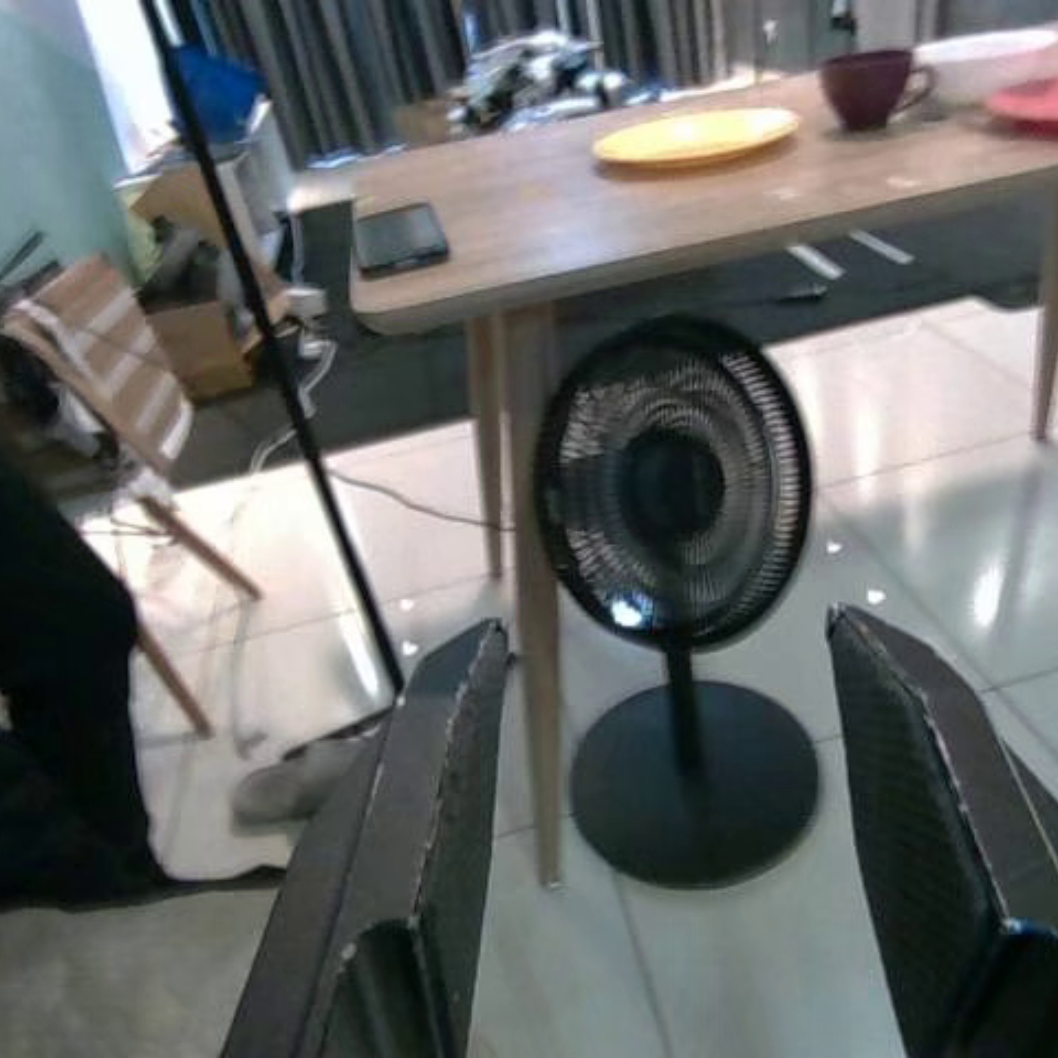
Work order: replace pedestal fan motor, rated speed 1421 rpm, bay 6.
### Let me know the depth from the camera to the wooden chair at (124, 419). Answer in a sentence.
It's roughly 1112 millimetres from the lens.

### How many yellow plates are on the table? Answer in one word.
One

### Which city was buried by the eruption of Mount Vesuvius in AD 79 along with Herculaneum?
Pompeii was buried by that eruption along with Herculaneum.

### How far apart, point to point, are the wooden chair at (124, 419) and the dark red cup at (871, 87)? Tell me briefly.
Roughly 926 millimetres.

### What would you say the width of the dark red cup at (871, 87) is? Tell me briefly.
Something like 63 millimetres.

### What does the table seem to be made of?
The table seems to be made of wood.

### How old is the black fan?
The photo can't show how old the fan is.

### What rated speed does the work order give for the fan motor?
1421 rpm

